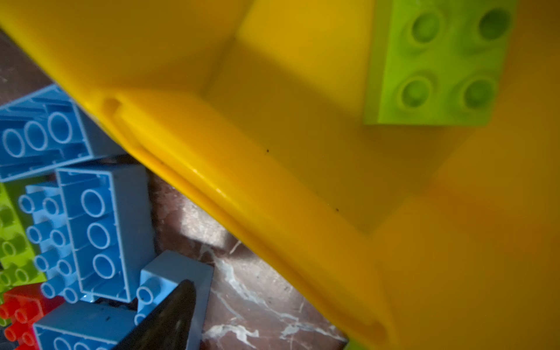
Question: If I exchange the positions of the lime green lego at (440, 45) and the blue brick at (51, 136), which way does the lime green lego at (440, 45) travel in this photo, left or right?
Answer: left

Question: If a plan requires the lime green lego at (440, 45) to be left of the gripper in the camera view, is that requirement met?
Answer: no

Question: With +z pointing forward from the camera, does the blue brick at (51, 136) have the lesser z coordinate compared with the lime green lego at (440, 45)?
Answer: no

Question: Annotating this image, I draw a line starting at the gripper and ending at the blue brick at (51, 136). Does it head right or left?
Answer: left

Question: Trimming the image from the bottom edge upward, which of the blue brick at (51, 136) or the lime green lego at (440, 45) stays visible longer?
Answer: the lime green lego

